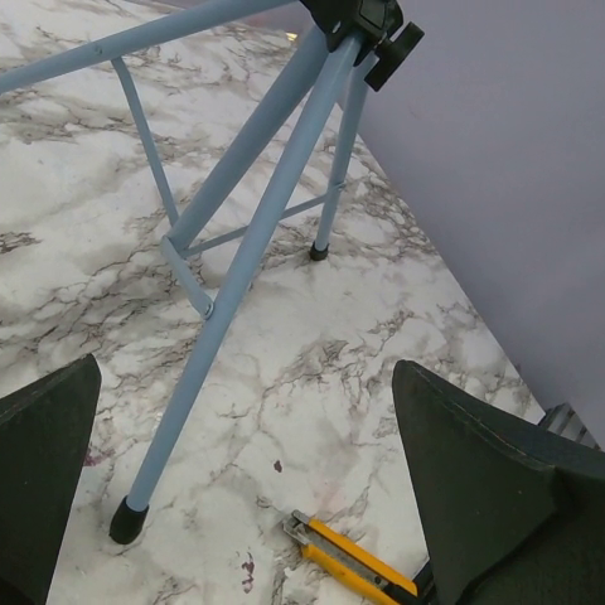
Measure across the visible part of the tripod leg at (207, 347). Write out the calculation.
Actual size: about 30.7 cm
Opposite edges: (118, 542), (349, 38)
Size in pixels = sqrt((349 - 118)^2 + (542 - 38)^2) = 554 px
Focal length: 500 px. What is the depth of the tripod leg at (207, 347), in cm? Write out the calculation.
Depth = focal length * actual size / size in pixels = 500 * 30.7 / 554 = 27.7 cm
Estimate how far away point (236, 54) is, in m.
0.693
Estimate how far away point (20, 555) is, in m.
0.102
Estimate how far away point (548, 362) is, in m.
0.714
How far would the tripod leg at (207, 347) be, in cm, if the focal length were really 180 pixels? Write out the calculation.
Depth = focal length * actual size / size in pixels = 180 * 30.7 / 554 = 10.0 cm
